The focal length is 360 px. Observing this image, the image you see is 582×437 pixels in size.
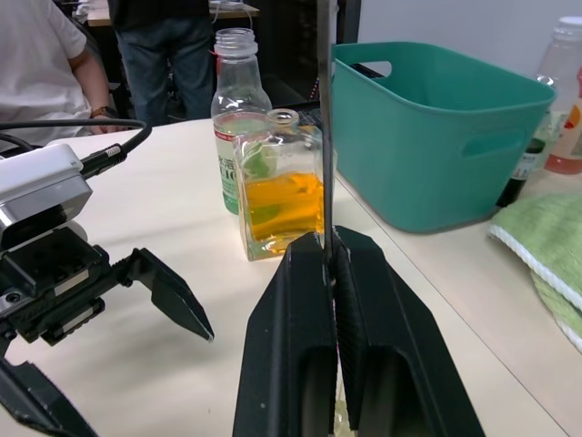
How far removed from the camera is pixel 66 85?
3.353ft

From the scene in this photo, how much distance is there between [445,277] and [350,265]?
31.5 centimetres

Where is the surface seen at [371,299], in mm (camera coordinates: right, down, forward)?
(15, 15, 66)

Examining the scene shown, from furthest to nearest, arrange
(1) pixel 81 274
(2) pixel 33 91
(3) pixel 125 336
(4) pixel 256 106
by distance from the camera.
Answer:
(2) pixel 33 91, (4) pixel 256 106, (3) pixel 125 336, (1) pixel 81 274

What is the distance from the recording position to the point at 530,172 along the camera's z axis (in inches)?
16.27

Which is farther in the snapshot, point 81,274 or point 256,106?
point 256,106

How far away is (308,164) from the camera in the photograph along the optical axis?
1.010 feet

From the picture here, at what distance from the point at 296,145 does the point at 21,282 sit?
0.209 m

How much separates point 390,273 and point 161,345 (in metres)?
0.261

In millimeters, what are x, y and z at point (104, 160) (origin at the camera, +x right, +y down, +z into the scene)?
(-110, -32, 210)

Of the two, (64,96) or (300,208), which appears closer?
(300,208)

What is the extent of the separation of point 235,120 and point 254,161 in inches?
3.05

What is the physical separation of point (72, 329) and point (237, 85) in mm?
251

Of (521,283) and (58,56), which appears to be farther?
(58,56)

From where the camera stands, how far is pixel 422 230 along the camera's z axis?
1.266 feet

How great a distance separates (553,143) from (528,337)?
0.887 feet

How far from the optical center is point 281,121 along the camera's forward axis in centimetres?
30.2

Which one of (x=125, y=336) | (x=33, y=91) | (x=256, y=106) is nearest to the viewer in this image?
(x=125, y=336)

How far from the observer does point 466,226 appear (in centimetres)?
40.8

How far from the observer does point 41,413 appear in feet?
0.470

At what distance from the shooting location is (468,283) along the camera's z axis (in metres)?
0.344

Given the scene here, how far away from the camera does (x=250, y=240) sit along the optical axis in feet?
1.137

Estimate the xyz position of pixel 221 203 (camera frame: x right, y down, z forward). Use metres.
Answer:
(-0.084, -0.015, 0.439)
